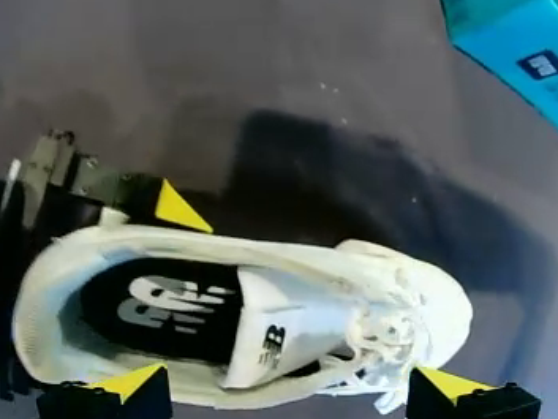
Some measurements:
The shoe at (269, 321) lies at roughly 5 inches from the camera.
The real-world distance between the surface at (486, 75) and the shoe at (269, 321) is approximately 16 inches.
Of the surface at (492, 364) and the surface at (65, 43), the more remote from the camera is the surface at (492, 364).
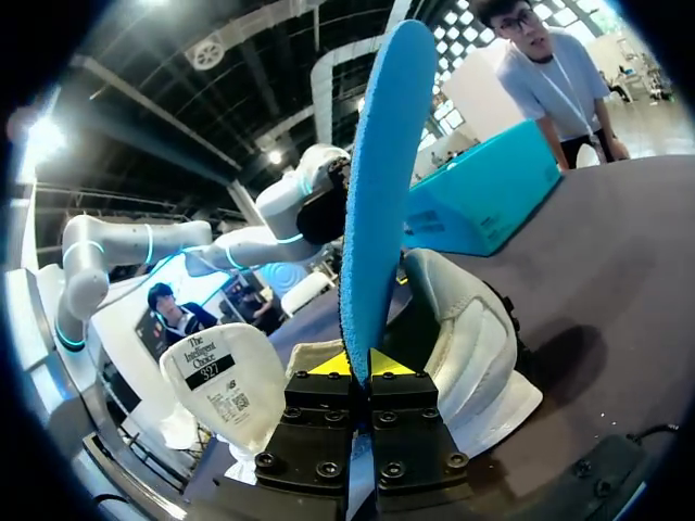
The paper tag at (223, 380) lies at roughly 4 inches from the camera.
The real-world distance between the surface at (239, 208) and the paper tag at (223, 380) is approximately 267 inches.
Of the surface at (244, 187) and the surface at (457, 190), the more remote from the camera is the surface at (244, 187).
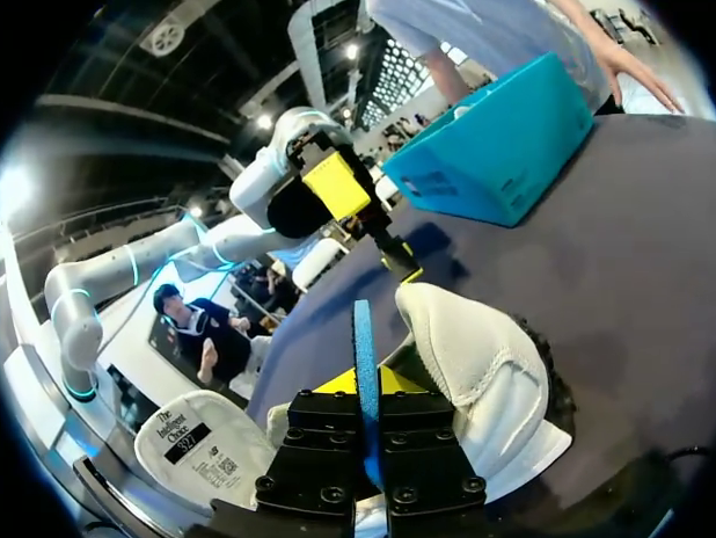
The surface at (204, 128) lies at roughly 154 inches from the camera.
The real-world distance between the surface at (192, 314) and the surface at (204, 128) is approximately 185 inches.
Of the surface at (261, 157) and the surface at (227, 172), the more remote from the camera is the surface at (227, 172).
